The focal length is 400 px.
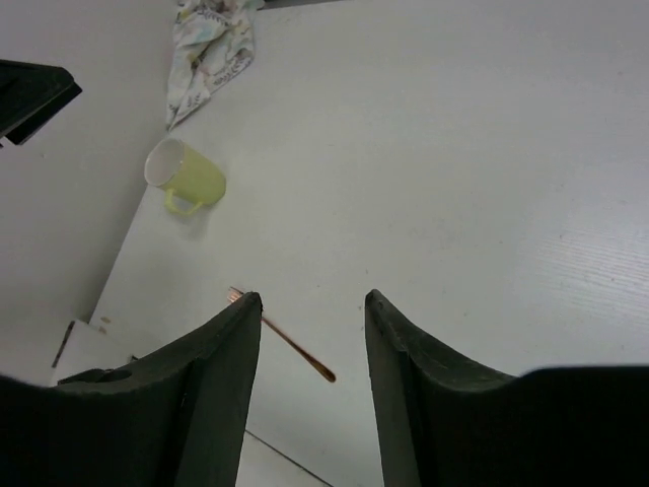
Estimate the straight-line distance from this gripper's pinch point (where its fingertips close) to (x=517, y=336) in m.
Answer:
0.35

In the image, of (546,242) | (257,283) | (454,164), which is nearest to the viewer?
(546,242)

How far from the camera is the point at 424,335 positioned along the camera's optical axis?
3.83 inches

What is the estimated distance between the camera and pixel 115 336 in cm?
72.3

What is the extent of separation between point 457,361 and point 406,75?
576mm

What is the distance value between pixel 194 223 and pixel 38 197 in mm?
265

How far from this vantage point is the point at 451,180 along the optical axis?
502mm

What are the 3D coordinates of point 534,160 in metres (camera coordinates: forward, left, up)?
(0.460, -0.241, 0.099)

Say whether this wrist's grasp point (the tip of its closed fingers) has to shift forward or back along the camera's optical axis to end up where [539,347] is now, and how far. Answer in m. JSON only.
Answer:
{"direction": "forward", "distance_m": 0.257}

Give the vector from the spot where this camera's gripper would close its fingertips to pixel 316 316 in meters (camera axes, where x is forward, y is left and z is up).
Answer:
(0.392, 0.008, -0.074)

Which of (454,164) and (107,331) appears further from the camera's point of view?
(107,331)

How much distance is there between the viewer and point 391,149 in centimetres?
55.5

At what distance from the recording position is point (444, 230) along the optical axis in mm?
488

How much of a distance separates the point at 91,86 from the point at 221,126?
0.759ft

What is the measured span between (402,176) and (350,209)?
8.4cm

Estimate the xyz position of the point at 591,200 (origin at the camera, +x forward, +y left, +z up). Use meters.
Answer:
(0.421, -0.282, 0.049)

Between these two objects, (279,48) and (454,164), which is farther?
(279,48)

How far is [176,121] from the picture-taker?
81.4 cm

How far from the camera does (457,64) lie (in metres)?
0.55

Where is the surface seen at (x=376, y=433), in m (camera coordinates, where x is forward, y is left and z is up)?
(0.460, -0.058, -0.216)

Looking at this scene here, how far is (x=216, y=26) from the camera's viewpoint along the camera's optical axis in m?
0.82

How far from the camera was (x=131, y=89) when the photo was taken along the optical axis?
75.7cm

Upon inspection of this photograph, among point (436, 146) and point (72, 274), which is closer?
point (436, 146)

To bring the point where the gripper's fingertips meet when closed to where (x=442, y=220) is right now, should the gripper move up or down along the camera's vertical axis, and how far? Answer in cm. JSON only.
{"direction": "up", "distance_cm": 5.1}

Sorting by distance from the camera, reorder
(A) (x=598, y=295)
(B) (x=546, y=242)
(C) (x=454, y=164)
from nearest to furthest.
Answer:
(A) (x=598, y=295) < (B) (x=546, y=242) < (C) (x=454, y=164)

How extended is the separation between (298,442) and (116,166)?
61.0 cm

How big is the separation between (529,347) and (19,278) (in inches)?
31.15
